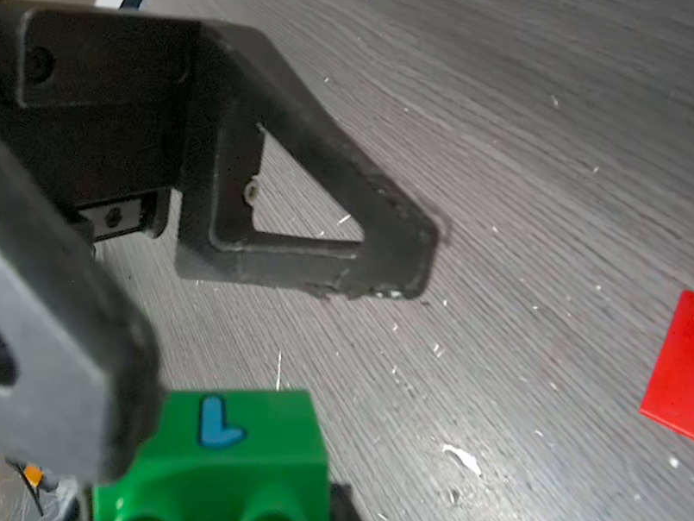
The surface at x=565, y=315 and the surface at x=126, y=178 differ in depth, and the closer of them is the surface at x=126, y=178.
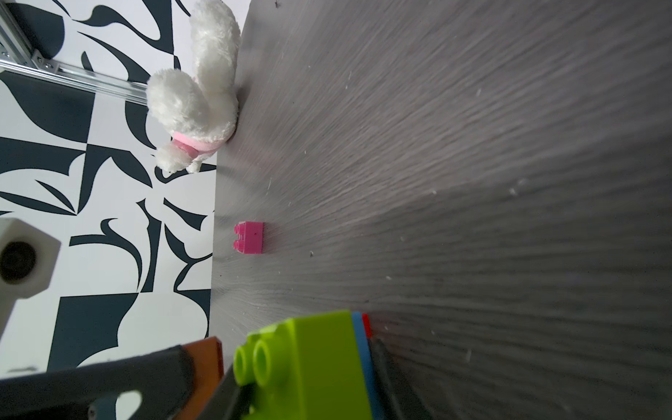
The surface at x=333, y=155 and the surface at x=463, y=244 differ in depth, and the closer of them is the surface at x=463, y=244.
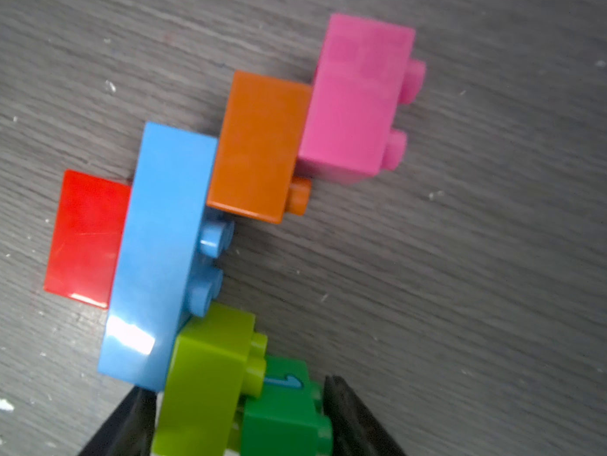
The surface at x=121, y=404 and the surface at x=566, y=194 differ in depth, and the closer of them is the surface at x=121, y=404.
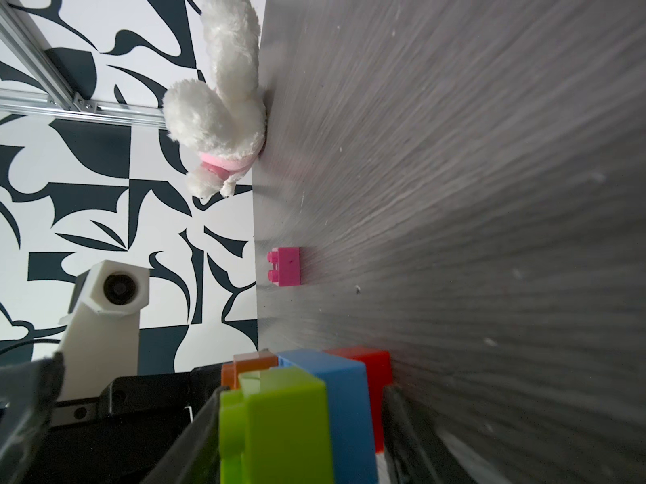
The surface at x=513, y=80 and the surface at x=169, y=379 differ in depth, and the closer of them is the surface at x=513, y=80.
